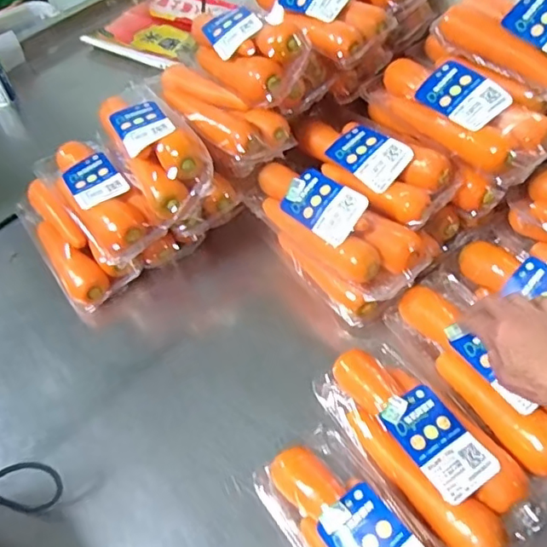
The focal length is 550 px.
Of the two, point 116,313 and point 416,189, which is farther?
point 116,313

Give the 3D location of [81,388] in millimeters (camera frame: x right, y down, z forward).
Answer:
(-214, 127, 609)

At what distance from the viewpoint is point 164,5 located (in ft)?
3.488

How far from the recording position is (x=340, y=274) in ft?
1.965

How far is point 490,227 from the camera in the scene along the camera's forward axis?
67.0 centimetres

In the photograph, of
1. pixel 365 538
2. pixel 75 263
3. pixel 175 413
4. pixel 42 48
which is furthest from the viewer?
pixel 42 48

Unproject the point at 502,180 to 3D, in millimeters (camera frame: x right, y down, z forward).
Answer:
(245, -100, 586)

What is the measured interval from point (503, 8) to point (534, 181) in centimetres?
21.0

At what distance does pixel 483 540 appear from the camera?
45.0cm

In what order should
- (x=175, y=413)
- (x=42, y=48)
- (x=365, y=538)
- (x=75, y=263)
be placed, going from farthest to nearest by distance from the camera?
(x=42, y=48) > (x=75, y=263) > (x=175, y=413) > (x=365, y=538)

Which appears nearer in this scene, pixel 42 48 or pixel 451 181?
pixel 451 181

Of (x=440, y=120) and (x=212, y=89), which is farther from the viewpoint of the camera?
(x=212, y=89)

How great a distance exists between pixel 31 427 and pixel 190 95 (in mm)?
441

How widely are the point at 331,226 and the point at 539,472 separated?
305 mm

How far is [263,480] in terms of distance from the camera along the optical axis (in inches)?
20.30

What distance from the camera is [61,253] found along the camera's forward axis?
0.676m

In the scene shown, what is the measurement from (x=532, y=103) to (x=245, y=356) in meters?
0.428

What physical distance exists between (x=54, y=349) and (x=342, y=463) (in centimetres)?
34.9

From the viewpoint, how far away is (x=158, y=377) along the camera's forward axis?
61.6 centimetres

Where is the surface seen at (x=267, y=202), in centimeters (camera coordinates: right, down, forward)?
(-0.7, -8.5, 65.4)

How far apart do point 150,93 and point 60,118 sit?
33.5 cm

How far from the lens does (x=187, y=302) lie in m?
0.706

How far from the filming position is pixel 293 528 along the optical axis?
495mm
